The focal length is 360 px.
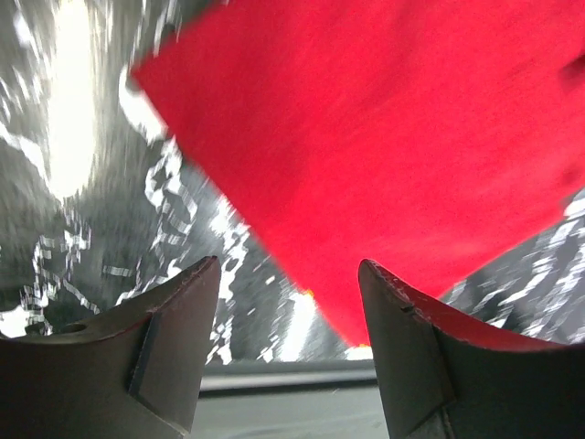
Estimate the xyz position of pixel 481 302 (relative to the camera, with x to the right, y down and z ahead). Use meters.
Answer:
(0.176, 0.075, 0.332)

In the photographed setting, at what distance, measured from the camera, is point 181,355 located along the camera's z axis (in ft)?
0.33

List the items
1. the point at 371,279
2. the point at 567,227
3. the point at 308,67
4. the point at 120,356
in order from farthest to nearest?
the point at 567,227, the point at 308,67, the point at 371,279, the point at 120,356

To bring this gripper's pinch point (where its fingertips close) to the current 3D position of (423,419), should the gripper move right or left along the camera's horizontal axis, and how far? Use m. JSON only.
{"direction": "right", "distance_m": 0.031}

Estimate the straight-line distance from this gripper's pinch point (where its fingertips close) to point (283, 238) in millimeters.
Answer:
64

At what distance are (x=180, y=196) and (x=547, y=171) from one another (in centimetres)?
24.4

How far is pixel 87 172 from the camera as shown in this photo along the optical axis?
17.8 cm

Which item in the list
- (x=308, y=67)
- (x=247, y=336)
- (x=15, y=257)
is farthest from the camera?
(x=247, y=336)

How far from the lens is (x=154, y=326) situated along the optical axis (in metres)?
0.08

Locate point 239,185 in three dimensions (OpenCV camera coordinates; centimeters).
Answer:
(-2.9, -2.0, 19.0)

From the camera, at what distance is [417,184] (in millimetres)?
217

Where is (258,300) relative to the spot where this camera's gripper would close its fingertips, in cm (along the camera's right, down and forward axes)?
(-2.3, 3.6, 10.4)

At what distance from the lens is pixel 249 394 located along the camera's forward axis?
30.3 centimetres

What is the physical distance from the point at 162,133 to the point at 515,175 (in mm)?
223

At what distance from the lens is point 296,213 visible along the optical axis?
0.21 meters

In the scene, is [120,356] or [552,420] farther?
[120,356]

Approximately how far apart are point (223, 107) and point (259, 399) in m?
0.25

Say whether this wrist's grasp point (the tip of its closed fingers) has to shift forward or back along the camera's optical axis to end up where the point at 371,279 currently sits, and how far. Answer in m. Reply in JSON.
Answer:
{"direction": "back", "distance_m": 0.019}

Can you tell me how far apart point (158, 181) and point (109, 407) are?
14.2 centimetres

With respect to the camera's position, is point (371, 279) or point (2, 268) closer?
point (371, 279)

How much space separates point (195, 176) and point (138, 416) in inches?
5.44

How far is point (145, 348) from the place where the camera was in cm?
7.8

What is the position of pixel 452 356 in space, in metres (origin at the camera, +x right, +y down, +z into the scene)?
(0.029, 0.024, 0.064)

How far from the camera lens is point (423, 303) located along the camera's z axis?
96 mm

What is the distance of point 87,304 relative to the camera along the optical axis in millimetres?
216

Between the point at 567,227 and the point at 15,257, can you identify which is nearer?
the point at 15,257

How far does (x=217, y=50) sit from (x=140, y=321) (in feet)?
0.41
